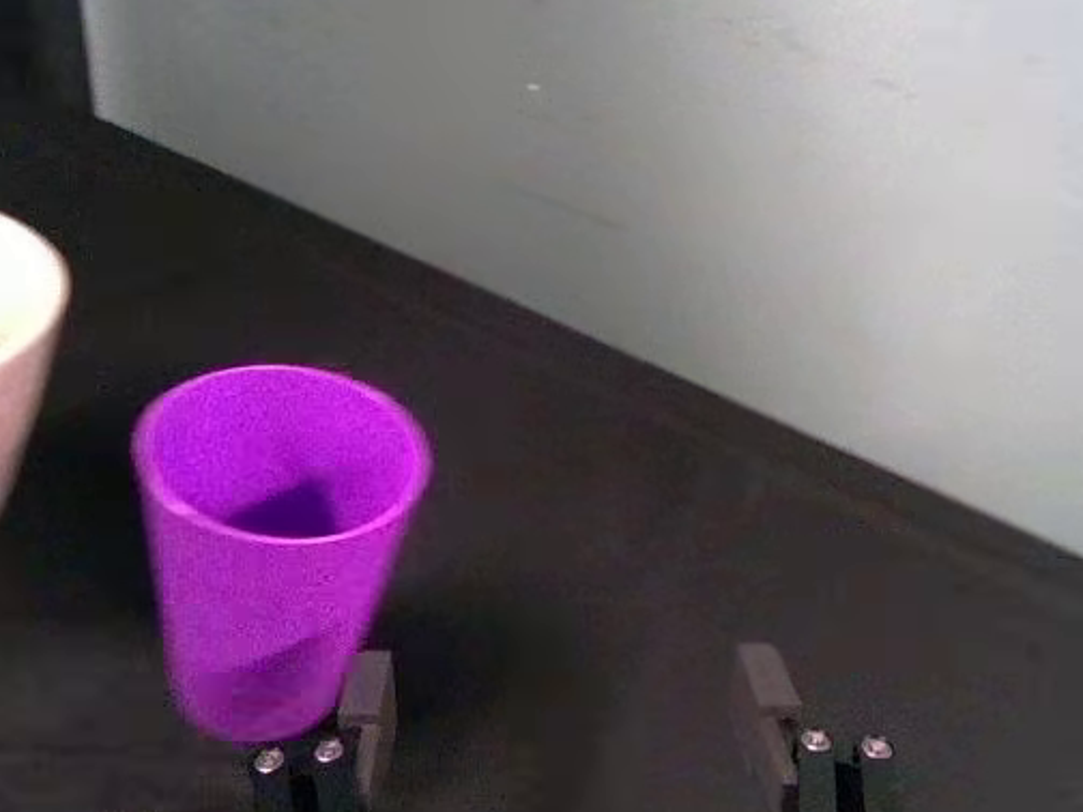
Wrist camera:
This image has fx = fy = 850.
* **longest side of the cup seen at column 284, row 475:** 10 cm
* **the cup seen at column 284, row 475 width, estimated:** 6 cm
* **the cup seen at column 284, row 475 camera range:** 23 cm
